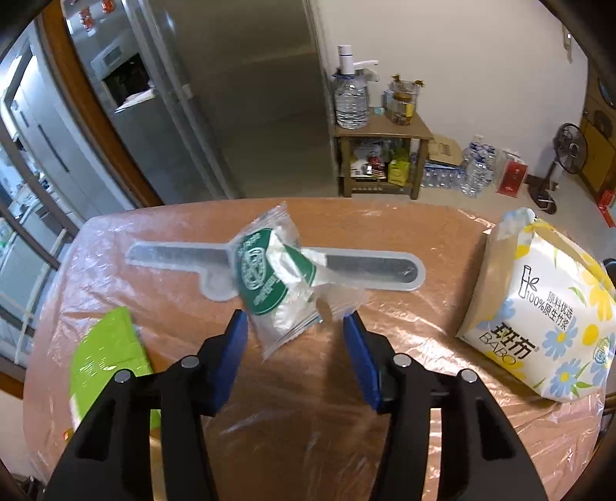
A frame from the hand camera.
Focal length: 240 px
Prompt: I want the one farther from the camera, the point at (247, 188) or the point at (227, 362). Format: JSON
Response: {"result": "point at (247, 188)"}

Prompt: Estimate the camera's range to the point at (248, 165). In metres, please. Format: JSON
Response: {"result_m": 0.847}

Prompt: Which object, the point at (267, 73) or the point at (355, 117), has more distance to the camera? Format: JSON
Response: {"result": "point at (355, 117)"}

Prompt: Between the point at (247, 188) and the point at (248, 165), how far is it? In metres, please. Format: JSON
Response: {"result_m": 0.128}

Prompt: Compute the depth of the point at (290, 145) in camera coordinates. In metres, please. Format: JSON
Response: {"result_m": 0.757}

